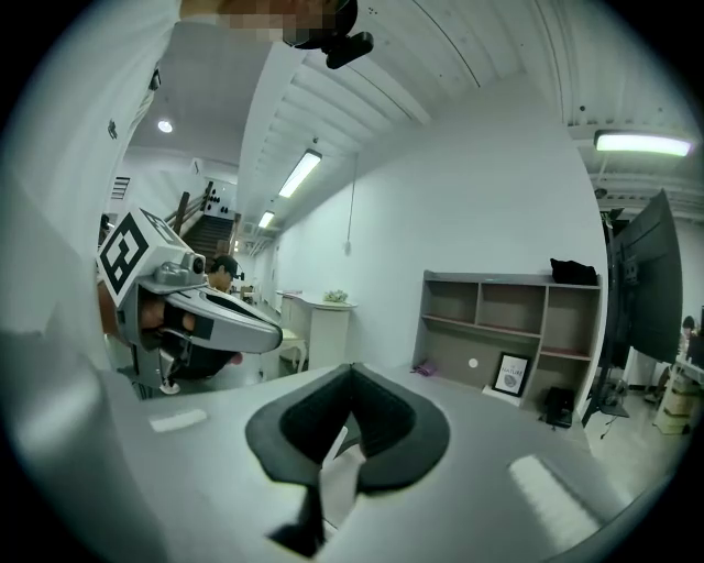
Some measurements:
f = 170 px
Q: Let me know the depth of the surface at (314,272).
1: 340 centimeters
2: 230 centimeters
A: 2
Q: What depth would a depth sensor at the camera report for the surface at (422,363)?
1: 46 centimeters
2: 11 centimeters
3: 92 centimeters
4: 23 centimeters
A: 3
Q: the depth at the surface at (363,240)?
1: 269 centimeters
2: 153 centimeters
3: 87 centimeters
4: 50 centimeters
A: 2
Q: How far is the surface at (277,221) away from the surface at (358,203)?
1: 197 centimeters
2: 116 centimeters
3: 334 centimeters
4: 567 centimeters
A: 3
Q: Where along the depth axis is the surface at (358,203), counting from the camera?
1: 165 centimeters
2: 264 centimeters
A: 1
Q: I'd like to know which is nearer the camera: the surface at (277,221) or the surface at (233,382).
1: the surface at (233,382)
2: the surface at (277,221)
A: 1
